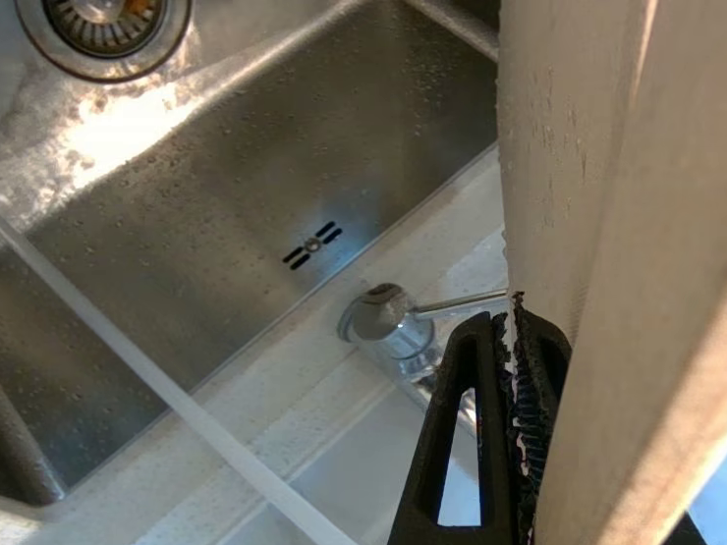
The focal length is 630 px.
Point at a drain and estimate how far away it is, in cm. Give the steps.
Pixel: (105, 37)
Endpoints: (32, 40), (180, 40)
Span in the image = 180 − 32 = 148 px
Physical span ≈ 10.0 cm
Distance = focal length × physical span / span in the image = 630 × 10.0 / 148 = 42.6 cm
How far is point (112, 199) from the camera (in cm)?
49.3
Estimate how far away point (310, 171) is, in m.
0.506
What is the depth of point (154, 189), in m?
0.497
